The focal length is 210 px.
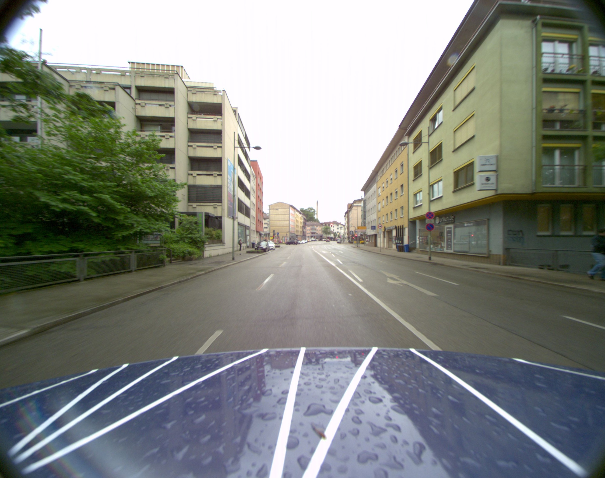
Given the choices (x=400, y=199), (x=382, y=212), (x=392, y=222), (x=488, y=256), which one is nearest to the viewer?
(x=488, y=256)

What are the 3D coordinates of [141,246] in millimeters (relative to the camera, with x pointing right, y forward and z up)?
(-8014, 10496, -259)

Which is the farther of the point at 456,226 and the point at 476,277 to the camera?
the point at 456,226

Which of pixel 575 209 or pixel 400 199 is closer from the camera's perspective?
pixel 575 209

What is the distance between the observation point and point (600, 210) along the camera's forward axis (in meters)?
12.0

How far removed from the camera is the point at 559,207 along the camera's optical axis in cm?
1194

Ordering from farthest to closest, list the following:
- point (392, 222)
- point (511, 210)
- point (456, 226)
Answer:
point (392, 222) → point (456, 226) → point (511, 210)

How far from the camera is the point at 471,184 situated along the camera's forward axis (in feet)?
43.3

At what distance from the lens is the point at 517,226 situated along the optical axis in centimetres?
1182

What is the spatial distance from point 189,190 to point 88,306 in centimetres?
2049

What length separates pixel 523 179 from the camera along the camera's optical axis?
424 inches

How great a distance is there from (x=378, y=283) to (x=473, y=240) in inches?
429

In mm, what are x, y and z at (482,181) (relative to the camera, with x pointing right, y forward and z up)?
(9222, 10961, 3099)

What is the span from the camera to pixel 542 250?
1188cm

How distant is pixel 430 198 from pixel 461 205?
4599 mm

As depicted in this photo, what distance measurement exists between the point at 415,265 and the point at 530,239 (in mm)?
5981

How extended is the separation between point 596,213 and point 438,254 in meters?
8.72

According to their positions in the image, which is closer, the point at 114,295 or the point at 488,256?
the point at 114,295

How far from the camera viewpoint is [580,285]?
24.0 feet

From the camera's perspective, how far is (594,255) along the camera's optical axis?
744cm

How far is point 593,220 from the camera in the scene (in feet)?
39.8

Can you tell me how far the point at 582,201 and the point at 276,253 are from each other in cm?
2515

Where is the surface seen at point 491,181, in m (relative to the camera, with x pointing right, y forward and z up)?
(9.58, 10.86, 3.05)
